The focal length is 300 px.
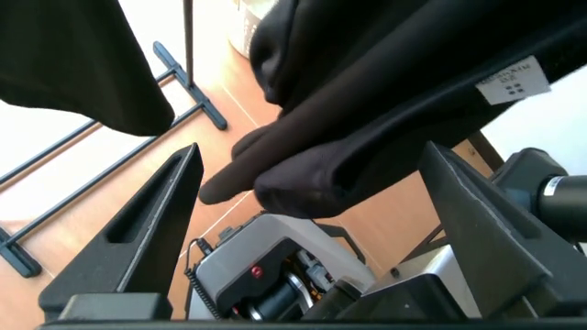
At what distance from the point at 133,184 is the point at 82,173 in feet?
0.549

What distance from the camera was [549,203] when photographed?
37.4 cm

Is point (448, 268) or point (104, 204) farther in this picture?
point (104, 204)

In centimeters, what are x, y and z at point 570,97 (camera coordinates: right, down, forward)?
(106.1, -25.8, 112.6)

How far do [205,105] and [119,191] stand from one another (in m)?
0.436

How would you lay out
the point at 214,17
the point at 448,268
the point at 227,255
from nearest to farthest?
the point at 448,268
the point at 227,255
the point at 214,17

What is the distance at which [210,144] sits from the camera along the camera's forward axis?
3.821 feet

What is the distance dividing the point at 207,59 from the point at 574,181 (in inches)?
46.98

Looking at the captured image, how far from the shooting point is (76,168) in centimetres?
101.9

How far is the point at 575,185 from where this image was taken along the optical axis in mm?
363

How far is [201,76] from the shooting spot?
3.945ft

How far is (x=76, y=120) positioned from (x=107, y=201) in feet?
1.008

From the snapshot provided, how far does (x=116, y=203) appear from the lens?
1.036 m

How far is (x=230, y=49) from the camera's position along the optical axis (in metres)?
1.262

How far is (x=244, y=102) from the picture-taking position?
123.6cm

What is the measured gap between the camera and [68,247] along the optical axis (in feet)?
3.190

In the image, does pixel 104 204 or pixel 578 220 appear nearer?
pixel 578 220

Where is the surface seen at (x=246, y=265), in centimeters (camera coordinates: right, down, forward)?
(-13.2, 29.7, 88.8)

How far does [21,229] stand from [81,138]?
33.4 centimetres

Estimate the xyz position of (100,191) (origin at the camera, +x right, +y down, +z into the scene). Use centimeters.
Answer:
(-65.9, 8.9, 102.9)

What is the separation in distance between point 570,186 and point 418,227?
1047 millimetres

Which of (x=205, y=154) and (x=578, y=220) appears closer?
(x=578, y=220)

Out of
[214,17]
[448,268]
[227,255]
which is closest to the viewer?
[448,268]
